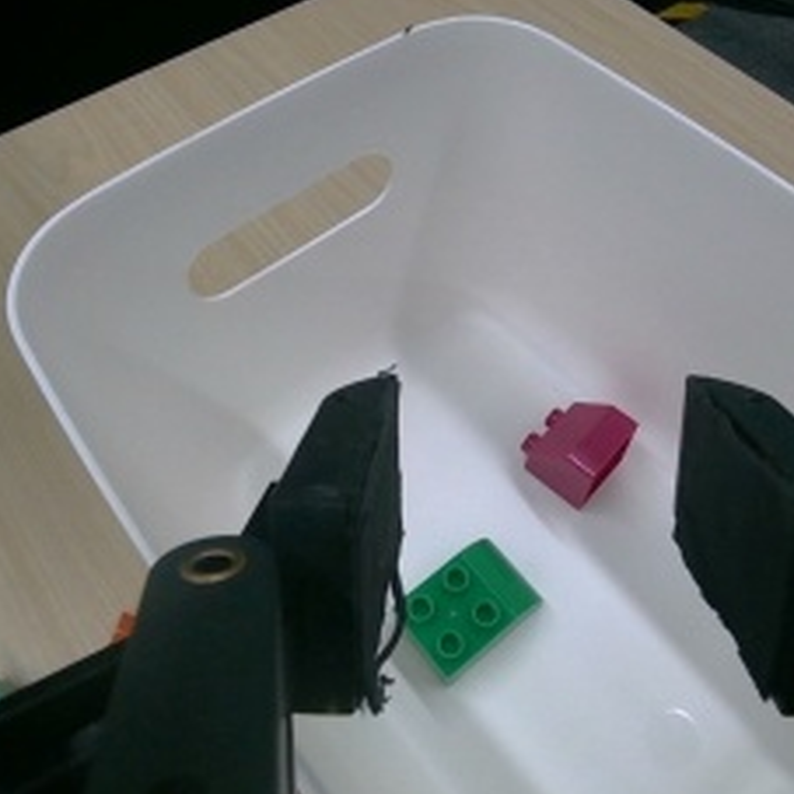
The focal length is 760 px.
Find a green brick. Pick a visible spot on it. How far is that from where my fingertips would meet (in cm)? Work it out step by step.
Where the fingertips would meet: at (534, 428), depth ≈ 11.2 cm
Green brick: at (473, 599), depth ≈ 27.4 cm
Forward = object depth - fingertip depth = 27.4 - 11.2 = 16.2 cm
Right of the fingertips ≈ -0.9 cm
Down from the fingertips ≈ 7.1 cm
Distance = √(forward² + right² + down²) = √(16.2² + (-0.9)² + 7.1²) = 17.7 cm
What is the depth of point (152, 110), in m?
0.441
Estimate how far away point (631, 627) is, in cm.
28.6
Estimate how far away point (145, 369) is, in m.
0.249
